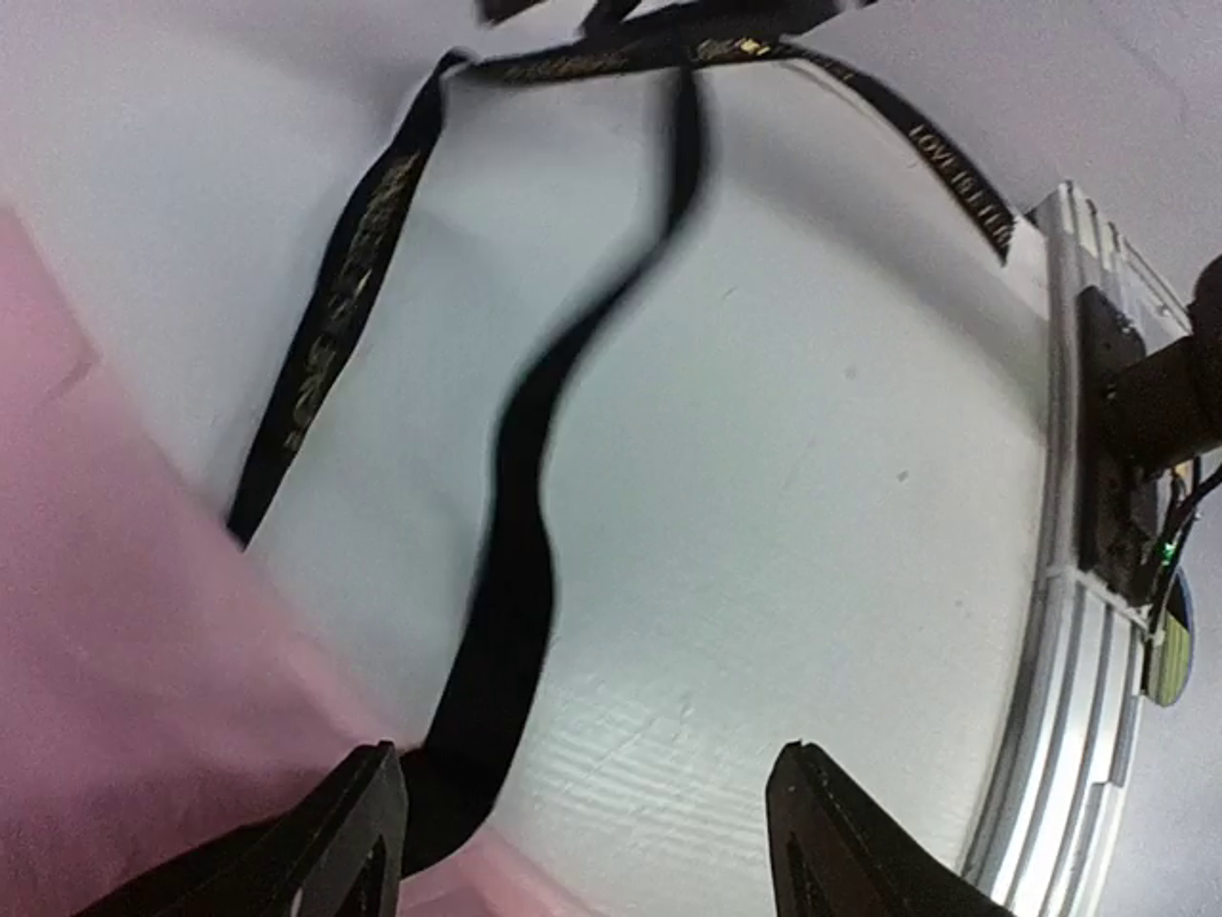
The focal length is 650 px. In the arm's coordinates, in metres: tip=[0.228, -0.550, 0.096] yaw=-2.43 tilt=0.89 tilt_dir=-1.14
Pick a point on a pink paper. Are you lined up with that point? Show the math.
Pink paper: pixel (115, 631)
Where the gripper would land, going straight down: (502, 743)
Error right in the image: about -0.099 m
Error up in the image: about 0.019 m
Image right, in the arm's axes = (cos(yaw), sin(yaw)) = (cos(-2.43), sin(-2.43)) = (-0.757, -0.653)
Image up, in the arm's axes = (-sin(yaw), cos(yaw)) = (0.653, -0.757)
Move = error right * image right + error up * image up = -0.099 * (-0.757, -0.653) + 0.019 * (0.653, -0.757) = (0.087, 0.050) m
Goal = tip + move = (0.228, -0.550) + (0.087, 0.050) = (0.315, -0.500) m
Length of the move = sqrt(0.087^2 + 0.050^2) = 0.100 m
Lined up (within 0.02 m)? 0.100 >= 0.02, so no
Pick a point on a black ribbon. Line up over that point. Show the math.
Black ribbon: pixel (516, 574)
Where the gripper would land, going straight down: (502, 743)
Error right in the image: about 0.003 m
Error up in the image: about 0.050 m
Image right, in the arm's axes = (cos(yaw), sin(yaw)) = (cos(-2.43), sin(-2.43)) = (-0.757, -0.653)
Image up, in the arm's axes = (-sin(yaw), cos(yaw)) = (0.653, -0.757)
Move = error right * image right + error up * image up = 0.003 * (-0.757, -0.653) + 0.050 * (0.653, -0.757) = (0.030, -0.040) m
Goal = tip + move = (0.228, -0.550) + (0.030, -0.040) = (0.258, -0.590) m
Length of the move = sqrt(0.030^2 + (-0.040)^2) = 0.050 m
Lined up before moving (within 0.02 m)? 0.050 >= 0.02, so no
